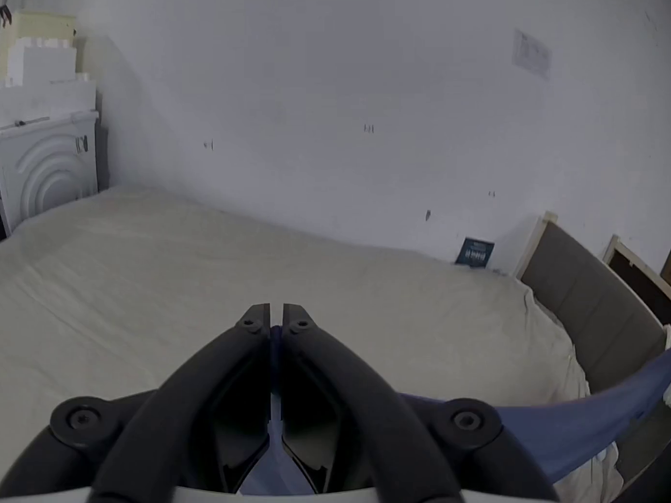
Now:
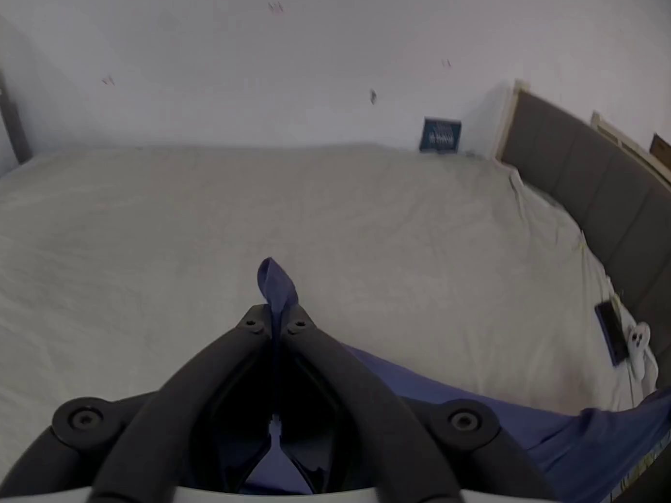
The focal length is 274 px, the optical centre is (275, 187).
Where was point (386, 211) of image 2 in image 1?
[423, 313]
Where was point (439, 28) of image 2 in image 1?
[491, 164]
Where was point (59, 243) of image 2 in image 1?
[160, 285]
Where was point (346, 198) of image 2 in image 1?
[395, 298]
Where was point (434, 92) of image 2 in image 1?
[477, 216]
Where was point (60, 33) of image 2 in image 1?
[172, 87]
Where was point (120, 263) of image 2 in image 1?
[223, 318]
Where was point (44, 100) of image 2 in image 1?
[139, 138]
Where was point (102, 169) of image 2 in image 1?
[193, 225]
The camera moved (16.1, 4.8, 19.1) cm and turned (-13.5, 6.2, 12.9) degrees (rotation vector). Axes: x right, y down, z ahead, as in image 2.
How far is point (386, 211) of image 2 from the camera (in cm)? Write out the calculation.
Match in image 1: (423, 313)
Lens distortion: too large to triangulate
Depth ≈ 61.5 cm
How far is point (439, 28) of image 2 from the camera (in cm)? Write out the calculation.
Match in image 1: (491, 164)
Lens distortion: too large to triangulate
Depth ≈ 73.0 cm
